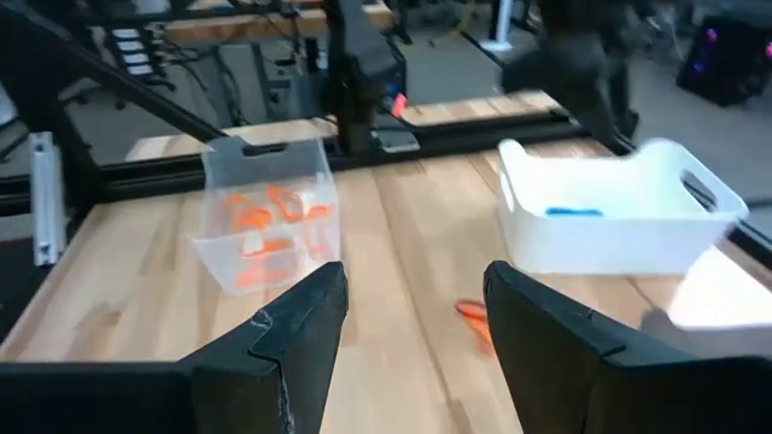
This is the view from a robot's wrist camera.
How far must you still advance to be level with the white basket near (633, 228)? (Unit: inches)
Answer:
8.7
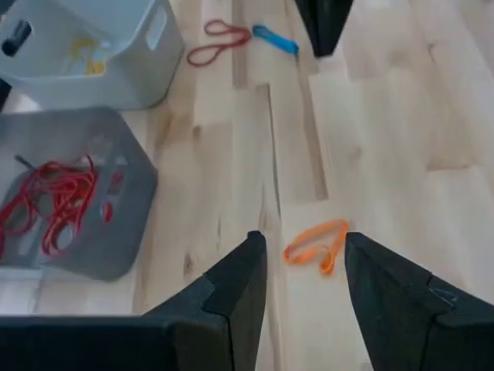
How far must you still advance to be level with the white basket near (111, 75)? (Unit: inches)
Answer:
10.4
